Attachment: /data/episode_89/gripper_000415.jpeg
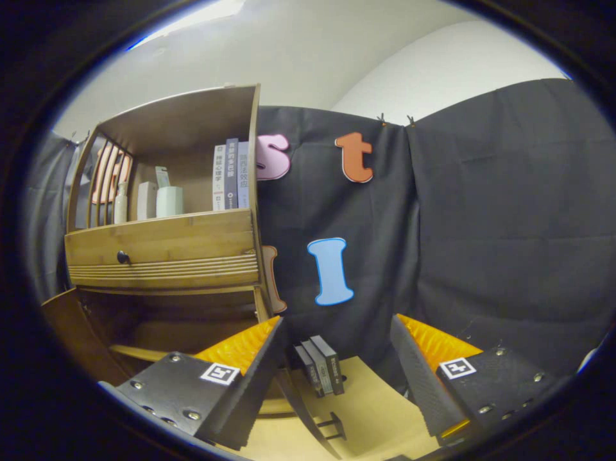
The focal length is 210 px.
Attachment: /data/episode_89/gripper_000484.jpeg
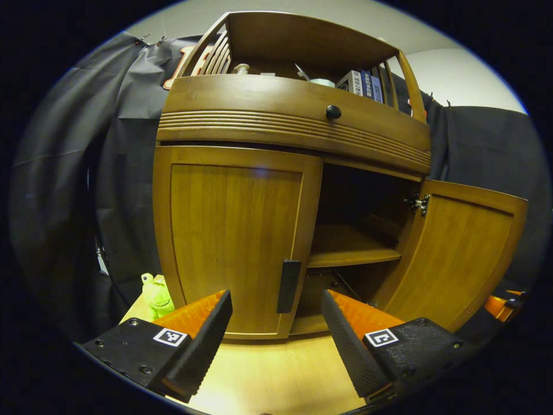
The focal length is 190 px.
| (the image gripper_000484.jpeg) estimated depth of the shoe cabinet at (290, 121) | 10.0 inches. |
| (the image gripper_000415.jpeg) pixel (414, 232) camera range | 32.3 inches. |
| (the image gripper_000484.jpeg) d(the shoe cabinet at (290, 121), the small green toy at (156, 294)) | 21.0 inches. |
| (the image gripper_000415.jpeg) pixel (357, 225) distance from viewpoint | 31.6 inches. |
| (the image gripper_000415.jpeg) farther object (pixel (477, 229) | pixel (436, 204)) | Pixel (436, 204). |
